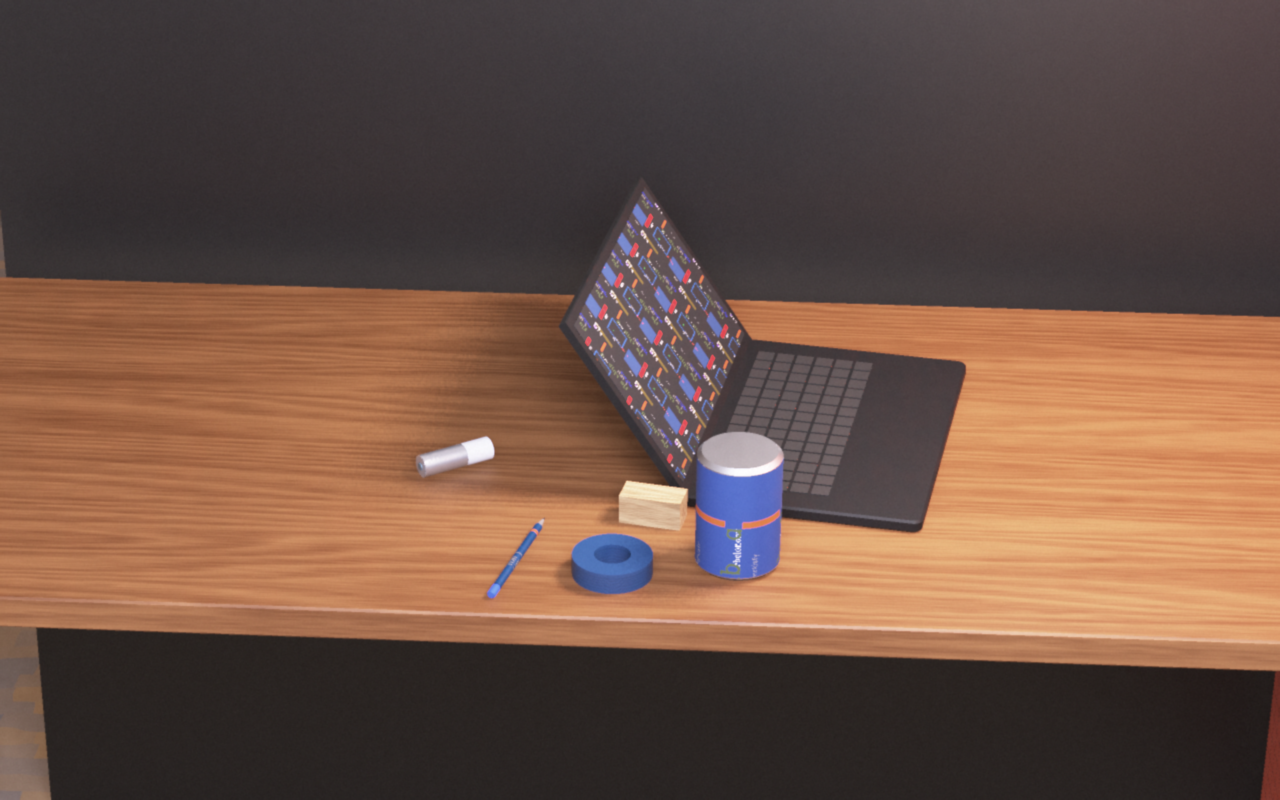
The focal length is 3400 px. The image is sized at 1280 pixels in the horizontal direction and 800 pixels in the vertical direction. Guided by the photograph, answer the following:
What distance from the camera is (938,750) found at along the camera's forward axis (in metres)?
3.739

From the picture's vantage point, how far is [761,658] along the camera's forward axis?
12.120 ft

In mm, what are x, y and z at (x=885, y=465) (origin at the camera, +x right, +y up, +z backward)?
(222, -59, -3082)

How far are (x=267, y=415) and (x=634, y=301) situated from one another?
36.5 cm

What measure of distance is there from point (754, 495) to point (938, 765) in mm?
953

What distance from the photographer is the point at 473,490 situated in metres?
3.058

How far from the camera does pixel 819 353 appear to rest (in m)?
3.277

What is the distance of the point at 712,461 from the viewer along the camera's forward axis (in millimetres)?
2884

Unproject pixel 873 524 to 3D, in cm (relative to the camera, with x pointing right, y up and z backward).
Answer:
(20.6, -11.0, -300.2)

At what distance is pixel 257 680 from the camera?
3740mm

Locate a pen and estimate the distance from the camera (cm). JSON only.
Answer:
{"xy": [515, 559], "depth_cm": 293.8}

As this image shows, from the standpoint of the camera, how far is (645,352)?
308.5 centimetres

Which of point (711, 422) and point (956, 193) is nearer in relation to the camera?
point (711, 422)

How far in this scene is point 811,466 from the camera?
3.077 metres

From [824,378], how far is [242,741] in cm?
91.8

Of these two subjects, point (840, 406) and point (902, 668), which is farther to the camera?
point (902, 668)

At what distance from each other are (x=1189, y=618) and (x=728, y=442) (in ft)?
1.371
